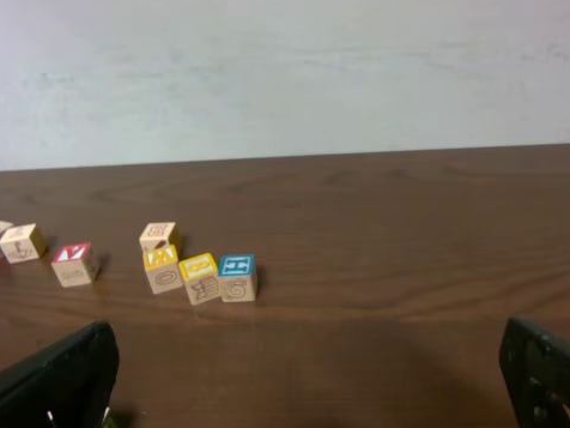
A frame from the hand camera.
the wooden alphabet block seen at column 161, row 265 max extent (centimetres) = 4.0
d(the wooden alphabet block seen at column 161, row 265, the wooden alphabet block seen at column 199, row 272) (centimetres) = 4.0
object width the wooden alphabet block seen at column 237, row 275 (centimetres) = 3.0
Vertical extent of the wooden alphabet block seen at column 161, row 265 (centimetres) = 3.1
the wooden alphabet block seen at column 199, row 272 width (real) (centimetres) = 2.7
